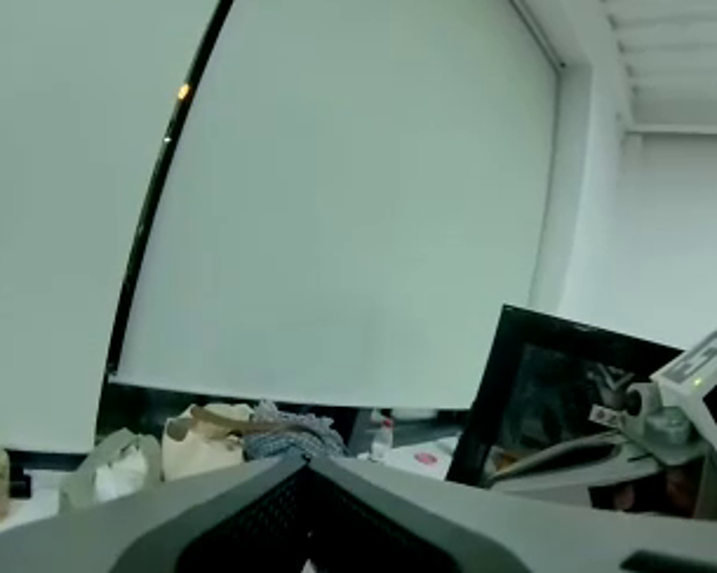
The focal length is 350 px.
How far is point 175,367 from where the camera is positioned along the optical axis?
0.790 meters

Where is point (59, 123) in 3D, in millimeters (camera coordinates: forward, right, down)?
(479, -534, -304)

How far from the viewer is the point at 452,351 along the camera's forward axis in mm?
1454

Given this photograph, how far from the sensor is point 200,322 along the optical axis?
2.657 ft

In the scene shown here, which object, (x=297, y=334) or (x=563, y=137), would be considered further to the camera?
(x=563, y=137)

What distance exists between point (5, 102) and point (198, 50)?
1.378ft

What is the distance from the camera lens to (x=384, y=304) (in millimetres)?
1163

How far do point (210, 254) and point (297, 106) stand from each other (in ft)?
1.451

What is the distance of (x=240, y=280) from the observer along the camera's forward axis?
2.792ft

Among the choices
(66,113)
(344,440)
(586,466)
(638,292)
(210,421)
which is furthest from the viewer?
(638,292)

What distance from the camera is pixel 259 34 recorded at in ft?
2.442

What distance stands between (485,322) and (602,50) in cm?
176.9

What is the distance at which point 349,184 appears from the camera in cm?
99.4

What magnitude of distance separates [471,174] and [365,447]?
3.673 feet

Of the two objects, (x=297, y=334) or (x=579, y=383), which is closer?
(x=579, y=383)

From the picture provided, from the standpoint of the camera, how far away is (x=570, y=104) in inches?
69.09

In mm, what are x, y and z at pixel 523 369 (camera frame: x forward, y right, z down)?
(463, 224, 112)

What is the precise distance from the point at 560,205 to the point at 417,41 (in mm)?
1154

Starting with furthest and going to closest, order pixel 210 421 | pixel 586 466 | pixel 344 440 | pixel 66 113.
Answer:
1. pixel 344 440
2. pixel 210 421
3. pixel 66 113
4. pixel 586 466

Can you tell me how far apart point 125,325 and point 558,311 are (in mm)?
1801

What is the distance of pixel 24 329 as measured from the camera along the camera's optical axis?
49.4cm

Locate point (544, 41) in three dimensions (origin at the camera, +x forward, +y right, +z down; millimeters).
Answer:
(1610, 1030, -1302)

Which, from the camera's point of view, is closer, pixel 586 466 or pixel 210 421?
pixel 586 466
